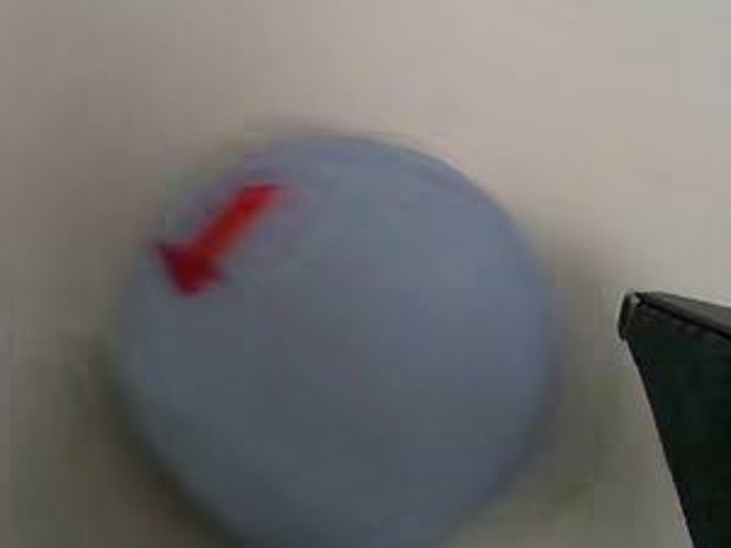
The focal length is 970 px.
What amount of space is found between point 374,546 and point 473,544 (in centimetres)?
1.1

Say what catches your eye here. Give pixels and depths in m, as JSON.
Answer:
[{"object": "lid", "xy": [339, 347], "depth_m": 0.093}]

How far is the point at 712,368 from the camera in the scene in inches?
3.51

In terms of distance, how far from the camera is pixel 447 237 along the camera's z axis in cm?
10.0

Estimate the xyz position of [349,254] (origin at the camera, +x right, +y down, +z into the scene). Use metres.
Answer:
(-0.002, -0.002, 0.096)

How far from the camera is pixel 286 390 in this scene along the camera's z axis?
9.2cm

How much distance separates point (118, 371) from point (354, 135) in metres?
0.038

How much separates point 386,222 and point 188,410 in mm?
27

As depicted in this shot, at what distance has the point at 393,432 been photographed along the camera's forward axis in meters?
0.093

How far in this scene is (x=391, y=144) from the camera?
0.107 m

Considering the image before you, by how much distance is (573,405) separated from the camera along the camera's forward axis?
0.102 m

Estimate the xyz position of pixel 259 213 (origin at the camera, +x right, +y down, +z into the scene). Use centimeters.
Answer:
(-1.1, -0.6, 9.8)

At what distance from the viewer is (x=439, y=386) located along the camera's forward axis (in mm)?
95

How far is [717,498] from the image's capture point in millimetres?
90

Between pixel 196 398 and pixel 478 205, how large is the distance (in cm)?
3.6
